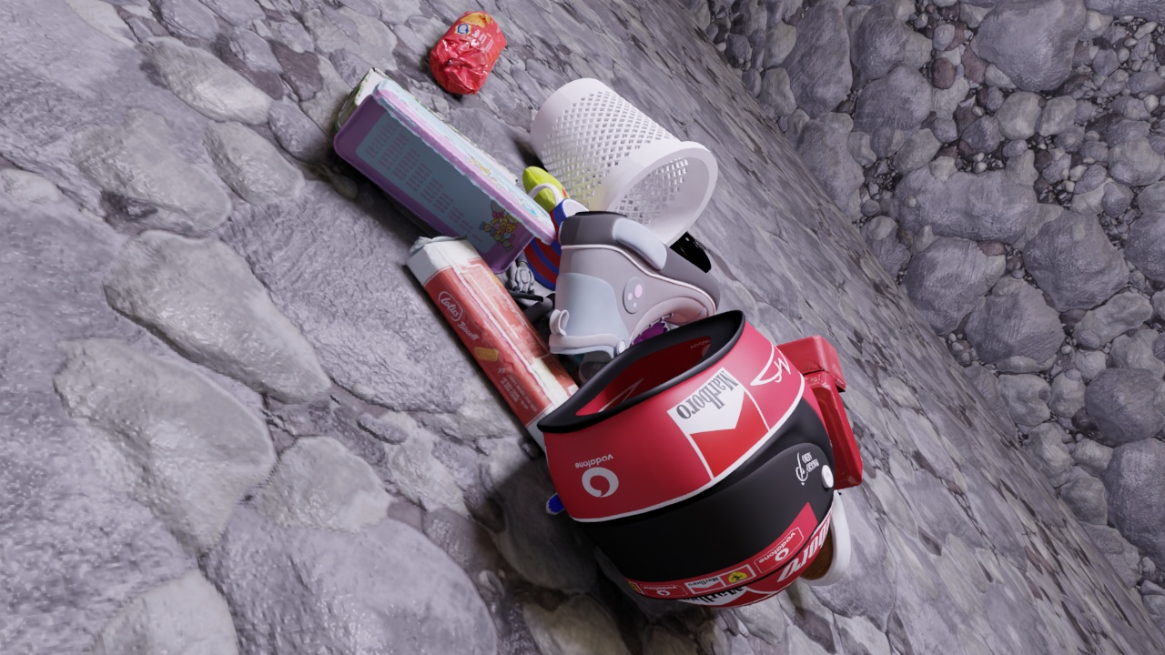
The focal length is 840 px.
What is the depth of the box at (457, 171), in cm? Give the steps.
Edges: (355, 88), (552, 240)
Actual size ~ 23.5 cm
Size in the image = sqrt((552 - 355)**2 + (240 - 88)**2) = 249 px
Distance = focal length * actual size / size in the image = 840 * 23.5 / 249 = 79.3 cm
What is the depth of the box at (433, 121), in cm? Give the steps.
Edges: (334, 121), (517, 178)
Actual size ~ 20.2 cm
Size in the image = sqrt((517 - 334)**2 + (178 - 121)**2) = 192 px
Distance = focal length * actual size / size in the image = 840 * 20.2 / 192 = 88.4 cm
